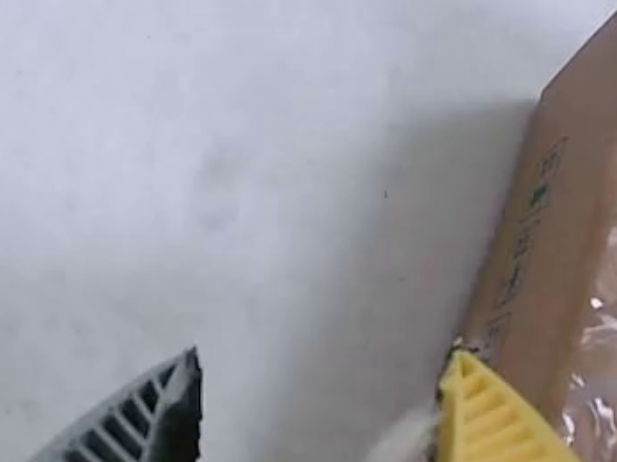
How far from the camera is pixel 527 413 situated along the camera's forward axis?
12.5 centimetres

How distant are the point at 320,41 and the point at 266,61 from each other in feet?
0.053

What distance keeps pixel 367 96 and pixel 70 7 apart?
0.080 metres

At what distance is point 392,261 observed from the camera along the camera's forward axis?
0.641 feet

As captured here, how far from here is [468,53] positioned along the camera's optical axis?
22.3 cm

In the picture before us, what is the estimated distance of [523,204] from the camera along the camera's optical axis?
19.2 centimetres

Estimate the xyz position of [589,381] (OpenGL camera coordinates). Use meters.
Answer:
(0.066, -0.036, -0.193)

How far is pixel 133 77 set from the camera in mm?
200

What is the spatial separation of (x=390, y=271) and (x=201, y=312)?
47 mm

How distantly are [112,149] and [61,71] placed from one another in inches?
0.97

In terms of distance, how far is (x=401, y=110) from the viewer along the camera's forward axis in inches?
8.35

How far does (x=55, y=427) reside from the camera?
0.166 meters

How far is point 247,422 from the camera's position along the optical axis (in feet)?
0.572

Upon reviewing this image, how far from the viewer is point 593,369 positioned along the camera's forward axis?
194 mm

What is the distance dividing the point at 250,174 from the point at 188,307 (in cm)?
3.7

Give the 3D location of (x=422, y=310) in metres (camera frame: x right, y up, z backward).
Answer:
(0.027, -0.019, -0.192)

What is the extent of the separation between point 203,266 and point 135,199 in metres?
0.023

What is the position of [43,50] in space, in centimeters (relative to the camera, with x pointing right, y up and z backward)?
(-6.6, 4.5, -19.8)
